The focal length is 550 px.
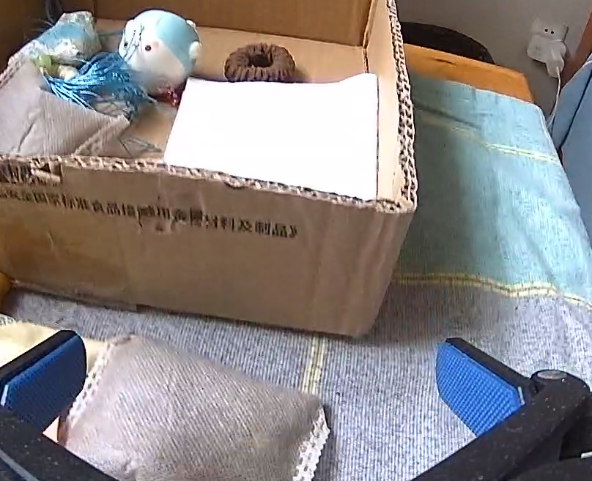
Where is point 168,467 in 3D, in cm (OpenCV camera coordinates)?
(-4.0, 7.3, 16.0)

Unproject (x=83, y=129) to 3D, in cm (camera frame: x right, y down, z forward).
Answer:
(-9.7, -5.0, 23.4)

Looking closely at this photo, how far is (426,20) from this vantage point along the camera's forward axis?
113.3cm

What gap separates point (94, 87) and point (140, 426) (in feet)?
0.548

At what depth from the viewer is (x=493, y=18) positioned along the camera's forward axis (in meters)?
1.101

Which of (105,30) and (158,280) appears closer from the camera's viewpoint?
(158,280)

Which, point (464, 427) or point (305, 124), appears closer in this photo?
point (464, 427)

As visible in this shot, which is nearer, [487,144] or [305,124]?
[305,124]

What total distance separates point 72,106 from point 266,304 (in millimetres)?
130

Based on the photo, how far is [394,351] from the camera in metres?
0.221

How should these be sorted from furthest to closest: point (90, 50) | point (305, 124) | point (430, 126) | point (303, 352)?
point (430, 126) > point (90, 50) > point (305, 124) > point (303, 352)

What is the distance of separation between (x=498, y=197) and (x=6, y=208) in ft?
0.822

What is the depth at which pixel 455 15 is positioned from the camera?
3.645 ft

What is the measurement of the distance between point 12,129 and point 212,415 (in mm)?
162

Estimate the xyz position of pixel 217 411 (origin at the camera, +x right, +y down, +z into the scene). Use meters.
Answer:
(-0.026, 0.059, 0.180)

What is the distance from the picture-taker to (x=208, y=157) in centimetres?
24.5

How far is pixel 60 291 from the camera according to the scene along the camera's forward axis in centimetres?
21.4

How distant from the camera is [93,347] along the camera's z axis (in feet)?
0.660

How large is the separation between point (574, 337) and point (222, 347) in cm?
16.0

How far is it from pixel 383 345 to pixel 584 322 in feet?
0.338

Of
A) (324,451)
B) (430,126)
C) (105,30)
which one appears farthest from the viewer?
(105,30)

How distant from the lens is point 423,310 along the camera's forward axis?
9.35 inches

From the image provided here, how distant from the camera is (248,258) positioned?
0.186 meters
